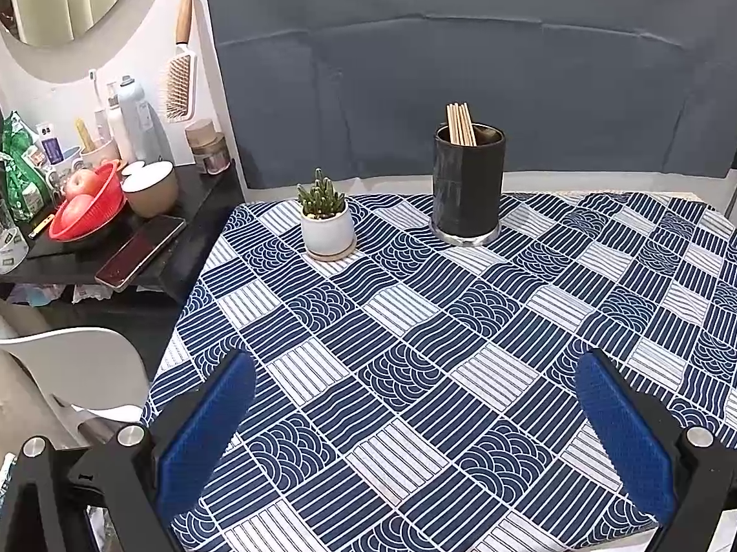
Q1. Can the hand, opened 15 cm, get around the black cylindrical holder located at (x=467, y=186)? Return a boolean.
A1. True

Q2. In the actual world, the cluttered black side shelf located at (x=91, y=265) is how far from the black cylindrical holder located at (x=467, y=186)? (Unit: centimetres) A rough figure will do.
A2. 60

Q3. the small potted succulent located at (x=327, y=221) vs the blue patterned tablecloth located at (x=479, y=370), which is further away
A3. small potted succulent

Q4. Tell me the distance from the viewpoint to the red basket located at (x=89, y=214). (Unit: centimetres) A rough figure will do.
A4. 48

